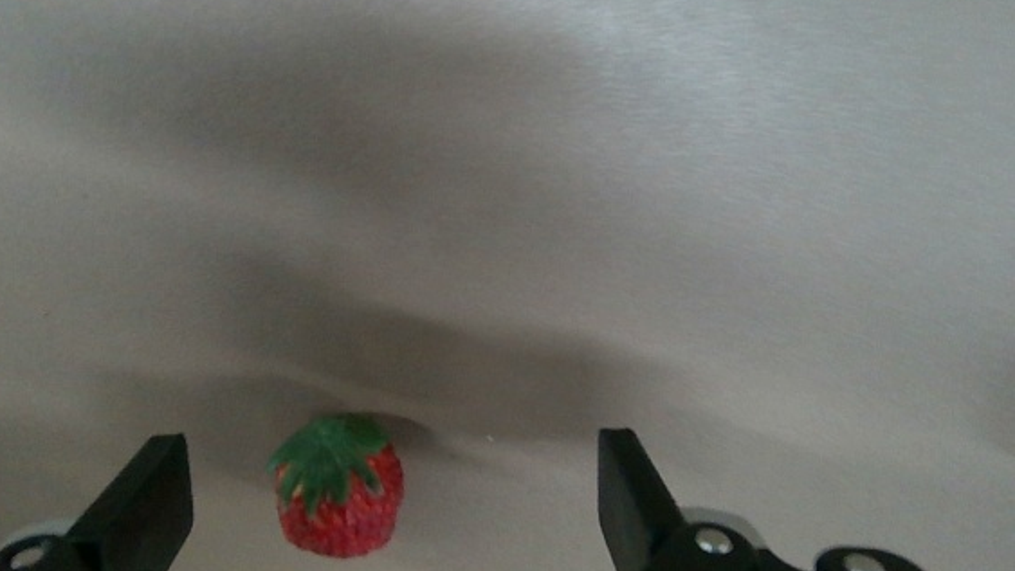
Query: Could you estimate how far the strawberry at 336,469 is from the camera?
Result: 15.9 cm.
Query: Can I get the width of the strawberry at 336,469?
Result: 2.9 cm.
